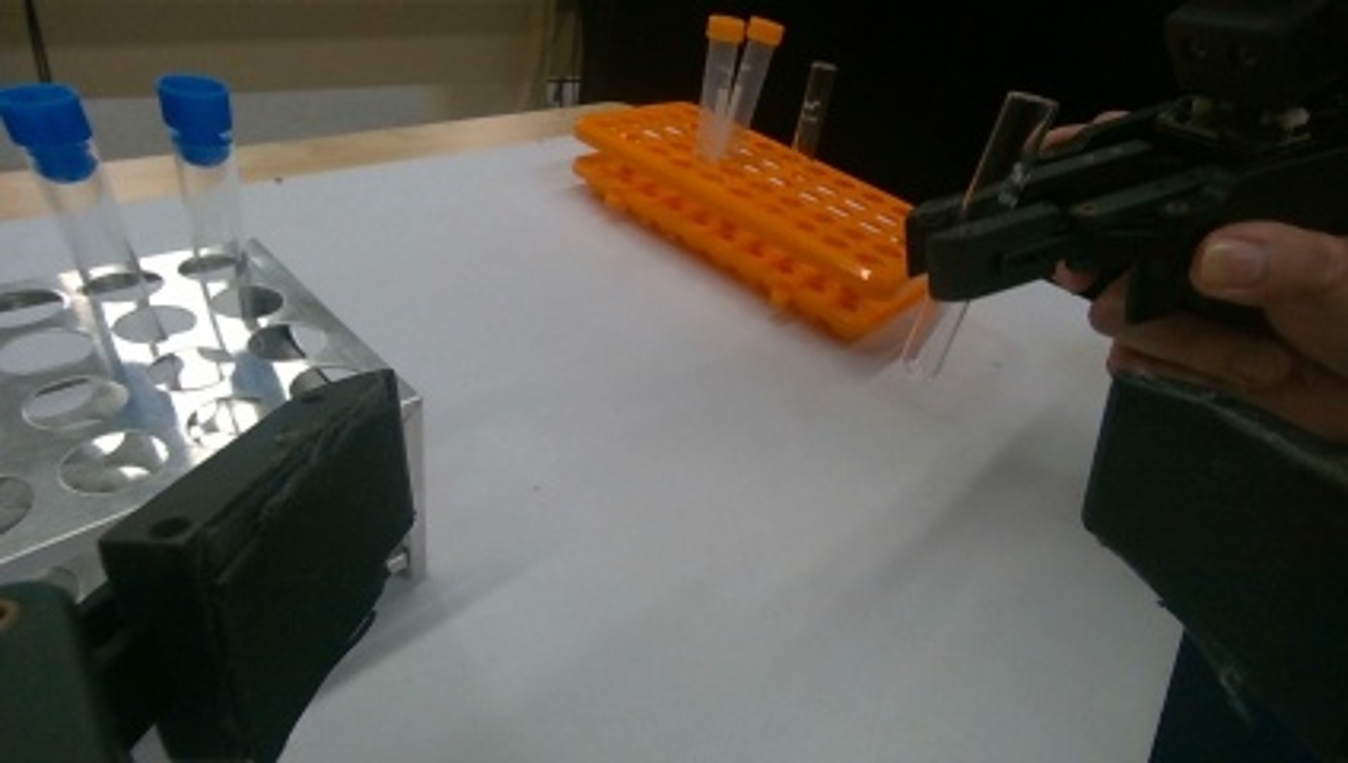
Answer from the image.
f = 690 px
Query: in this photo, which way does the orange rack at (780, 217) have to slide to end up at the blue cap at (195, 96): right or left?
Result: left
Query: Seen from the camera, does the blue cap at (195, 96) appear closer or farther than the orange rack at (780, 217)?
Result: closer
